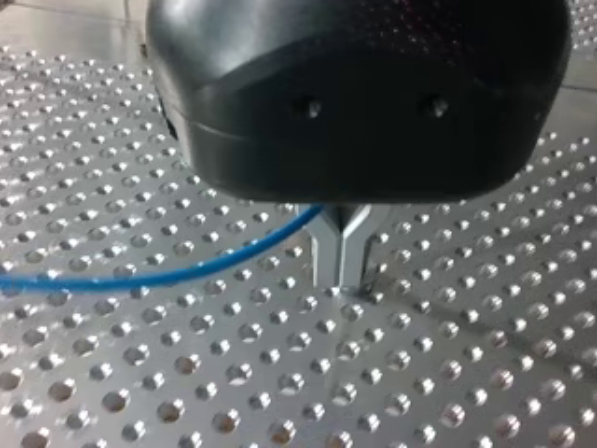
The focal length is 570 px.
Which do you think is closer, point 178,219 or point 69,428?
point 69,428

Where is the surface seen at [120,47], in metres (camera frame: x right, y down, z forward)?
(-0.123, -0.122, 0.396)

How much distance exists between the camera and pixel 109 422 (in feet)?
0.640

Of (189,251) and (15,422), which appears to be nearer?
(15,422)

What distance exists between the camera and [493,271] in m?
0.266

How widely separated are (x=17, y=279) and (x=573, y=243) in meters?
0.259

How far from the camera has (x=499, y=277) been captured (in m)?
0.262

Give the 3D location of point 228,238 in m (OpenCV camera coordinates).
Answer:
(-0.033, 0.007, 0.267)

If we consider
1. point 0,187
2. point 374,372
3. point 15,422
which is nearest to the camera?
point 15,422

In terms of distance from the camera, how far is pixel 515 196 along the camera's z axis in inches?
12.24

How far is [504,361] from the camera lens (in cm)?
22.8

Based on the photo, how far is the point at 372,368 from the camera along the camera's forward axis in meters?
0.220

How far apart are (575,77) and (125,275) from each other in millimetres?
350

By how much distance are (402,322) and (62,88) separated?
252mm

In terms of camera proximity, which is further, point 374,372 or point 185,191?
point 185,191

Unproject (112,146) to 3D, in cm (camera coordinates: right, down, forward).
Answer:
(-10.2, -4.3, 31.2)

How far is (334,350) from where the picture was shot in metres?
0.225

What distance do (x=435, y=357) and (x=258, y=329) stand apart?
0.236ft

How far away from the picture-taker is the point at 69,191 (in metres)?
0.282

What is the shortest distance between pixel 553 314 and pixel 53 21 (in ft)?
1.258

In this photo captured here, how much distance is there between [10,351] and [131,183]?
0.357ft

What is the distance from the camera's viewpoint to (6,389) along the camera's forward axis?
0.662 feet

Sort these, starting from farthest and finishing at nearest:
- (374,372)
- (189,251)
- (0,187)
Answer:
1. (0,187)
2. (189,251)
3. (374,372)
